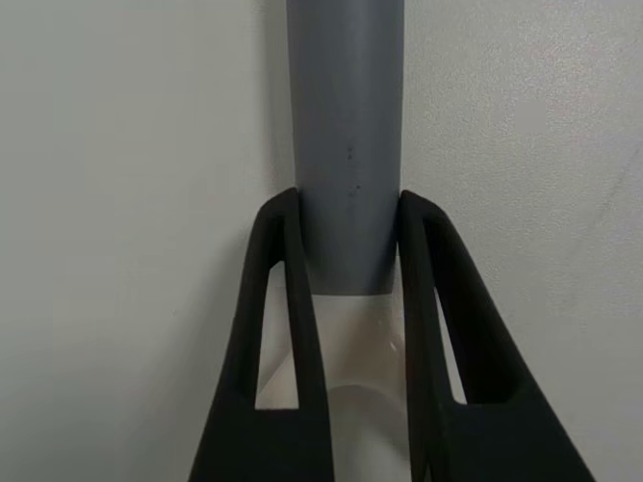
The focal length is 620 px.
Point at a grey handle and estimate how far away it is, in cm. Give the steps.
Position in the image: (344, 80)
Endpoints: (290, 91), (402, 91)
Span in the image = 402 - 290 = 112 px
Physical span ≈ 2.2 cm
Depth = focal length * physical span / span in the image = 620 * 2.2 / 112 = 12.2 cm
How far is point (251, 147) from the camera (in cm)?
14.2
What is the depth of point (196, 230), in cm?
14.2
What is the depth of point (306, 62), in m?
0.118
